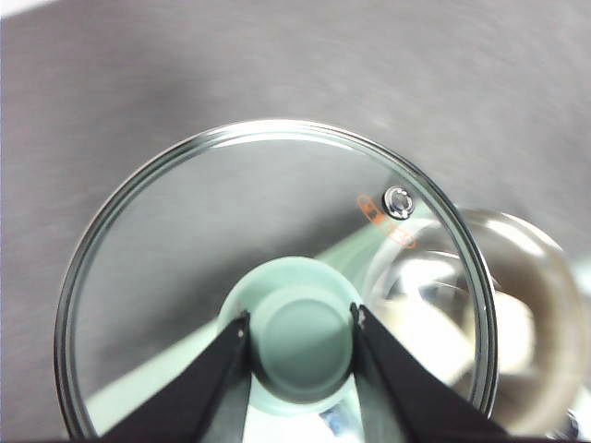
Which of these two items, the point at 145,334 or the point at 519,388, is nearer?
the point at 519,388

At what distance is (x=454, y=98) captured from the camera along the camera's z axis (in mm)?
478

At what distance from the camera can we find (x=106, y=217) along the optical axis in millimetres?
153

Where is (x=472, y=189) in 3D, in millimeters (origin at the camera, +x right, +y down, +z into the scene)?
(182, -35, 452)

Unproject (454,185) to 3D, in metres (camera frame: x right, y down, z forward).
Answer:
(0.163, -0.039, 0.450)

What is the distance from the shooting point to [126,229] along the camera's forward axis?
381 millimetres

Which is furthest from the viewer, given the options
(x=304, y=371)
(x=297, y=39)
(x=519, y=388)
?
(x=297, y=39)

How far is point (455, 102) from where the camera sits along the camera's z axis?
0.477 metres

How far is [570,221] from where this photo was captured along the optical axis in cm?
46.1

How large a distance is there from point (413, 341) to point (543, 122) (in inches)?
14.41

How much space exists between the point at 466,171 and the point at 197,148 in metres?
0.367

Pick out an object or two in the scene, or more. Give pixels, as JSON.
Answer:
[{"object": "glass lid", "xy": [277, 278]}]

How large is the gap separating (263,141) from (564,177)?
43.6 centimetres

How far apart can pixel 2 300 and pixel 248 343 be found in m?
0.343

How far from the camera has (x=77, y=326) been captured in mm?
146

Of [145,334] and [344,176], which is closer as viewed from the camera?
[145,334]

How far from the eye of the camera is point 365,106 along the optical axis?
0.457m

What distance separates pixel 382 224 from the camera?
18.4 centimetres
